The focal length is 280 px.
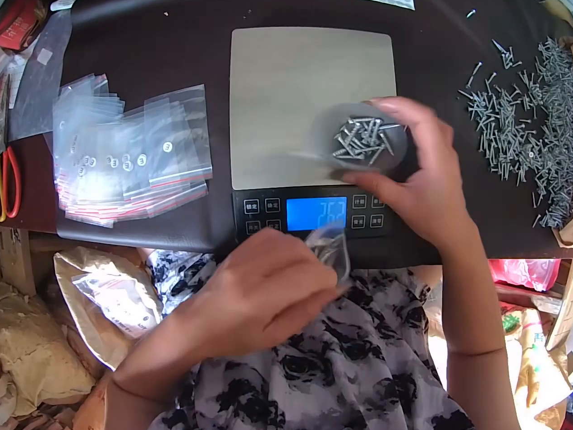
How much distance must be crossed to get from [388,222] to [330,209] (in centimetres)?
6.7

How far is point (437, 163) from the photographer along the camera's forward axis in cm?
18.0

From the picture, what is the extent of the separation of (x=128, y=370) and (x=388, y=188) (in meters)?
0.311

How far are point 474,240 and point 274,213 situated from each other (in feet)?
0.622

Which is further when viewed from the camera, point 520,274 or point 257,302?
point 520,274

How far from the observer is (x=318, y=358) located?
25.6 cm

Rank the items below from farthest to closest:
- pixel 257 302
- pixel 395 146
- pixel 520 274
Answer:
pixel 520 274, pixel 395 146, pixel 257 302

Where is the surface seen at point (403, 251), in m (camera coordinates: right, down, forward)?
(0.141, 0.043, 0.313)

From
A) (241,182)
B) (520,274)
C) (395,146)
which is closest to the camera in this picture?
(395,146)

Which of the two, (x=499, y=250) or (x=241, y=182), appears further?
(x=499, y=250)

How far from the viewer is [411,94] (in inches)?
11.22

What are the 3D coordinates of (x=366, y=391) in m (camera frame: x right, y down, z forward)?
(0.070, 0.162, 0.210)

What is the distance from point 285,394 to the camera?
200mm

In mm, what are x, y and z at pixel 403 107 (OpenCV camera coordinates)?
(83, -80, 179)

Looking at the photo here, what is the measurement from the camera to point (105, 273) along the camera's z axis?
377 millimetres

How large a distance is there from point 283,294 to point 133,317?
0.402 metres

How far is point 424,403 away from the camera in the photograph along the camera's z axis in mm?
186

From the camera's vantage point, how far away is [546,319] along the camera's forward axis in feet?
1.517

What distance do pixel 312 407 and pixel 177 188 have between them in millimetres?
249

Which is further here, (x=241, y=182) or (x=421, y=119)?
(x=241, y=182)

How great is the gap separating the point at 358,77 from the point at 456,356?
0.334 m

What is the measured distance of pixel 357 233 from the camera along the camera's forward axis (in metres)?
0.284

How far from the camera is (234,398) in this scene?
187mm
